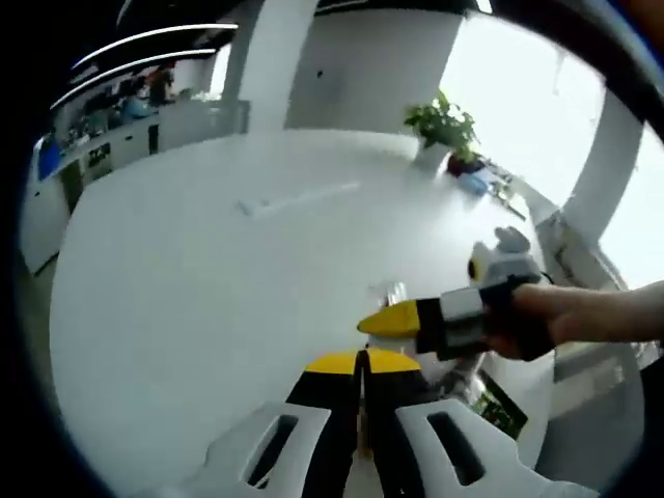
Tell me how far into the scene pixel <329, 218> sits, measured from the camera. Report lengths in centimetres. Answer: About 37.2 centimetres.
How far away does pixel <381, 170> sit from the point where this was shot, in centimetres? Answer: About 65.9 centimetres.
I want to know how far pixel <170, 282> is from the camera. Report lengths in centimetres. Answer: About 19.4 centimetres.
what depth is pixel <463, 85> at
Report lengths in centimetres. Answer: About 150.7 centimetres.
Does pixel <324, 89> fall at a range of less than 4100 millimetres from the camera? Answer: Yep.
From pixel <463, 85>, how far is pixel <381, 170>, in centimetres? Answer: About 195.7 centimetres.
